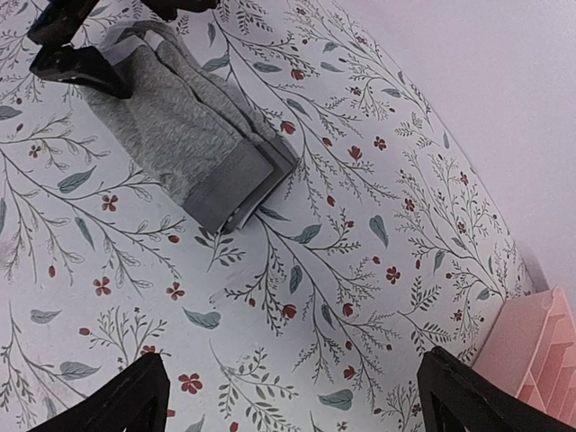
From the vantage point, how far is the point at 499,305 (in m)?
0.328

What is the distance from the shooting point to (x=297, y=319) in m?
0.232

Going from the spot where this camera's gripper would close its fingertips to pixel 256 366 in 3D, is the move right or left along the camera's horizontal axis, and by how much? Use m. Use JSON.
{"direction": "left", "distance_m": 0.026}

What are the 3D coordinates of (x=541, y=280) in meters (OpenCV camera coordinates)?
(0.401, 0.106, 0.365)

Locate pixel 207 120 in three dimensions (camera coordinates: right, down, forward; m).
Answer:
(-0.066, -0.075, 0.233)

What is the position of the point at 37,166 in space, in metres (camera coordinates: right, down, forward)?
(-0.203, -0.037, 0.187)

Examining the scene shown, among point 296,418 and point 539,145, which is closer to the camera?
point 296,418

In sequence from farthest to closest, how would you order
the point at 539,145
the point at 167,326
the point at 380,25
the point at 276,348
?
the point at 380,25 > the point at 539,145 > the point at 276,348 > the point at 167,326

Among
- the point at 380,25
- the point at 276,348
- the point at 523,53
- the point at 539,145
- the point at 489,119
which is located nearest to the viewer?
the point at 276,348

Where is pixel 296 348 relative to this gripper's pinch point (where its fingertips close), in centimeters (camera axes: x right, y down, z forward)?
(0.4, 5.3, 13.1)

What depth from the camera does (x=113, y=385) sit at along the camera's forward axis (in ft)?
0.219

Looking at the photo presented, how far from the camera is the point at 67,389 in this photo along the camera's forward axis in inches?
6.01

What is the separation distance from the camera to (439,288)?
0.295 m

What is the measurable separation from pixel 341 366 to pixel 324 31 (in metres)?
0.384

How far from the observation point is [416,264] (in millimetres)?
291

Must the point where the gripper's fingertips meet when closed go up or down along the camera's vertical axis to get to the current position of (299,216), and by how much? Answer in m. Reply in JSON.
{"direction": "up", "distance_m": 0.050}

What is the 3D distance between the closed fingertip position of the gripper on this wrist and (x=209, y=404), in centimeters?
14.1

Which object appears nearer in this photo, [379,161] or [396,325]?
[396,325]

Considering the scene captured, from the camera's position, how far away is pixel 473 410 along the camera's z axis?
0.060m

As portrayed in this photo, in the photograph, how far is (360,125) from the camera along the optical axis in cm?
31.8

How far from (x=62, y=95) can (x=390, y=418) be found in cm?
42.0

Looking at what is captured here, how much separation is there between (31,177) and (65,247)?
2.65 inches

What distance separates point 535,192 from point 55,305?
532mm

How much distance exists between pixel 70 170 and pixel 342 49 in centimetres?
33.7

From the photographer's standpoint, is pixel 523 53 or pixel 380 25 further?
pixel 380 25

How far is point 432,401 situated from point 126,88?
0.280 metres

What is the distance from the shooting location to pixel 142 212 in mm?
212
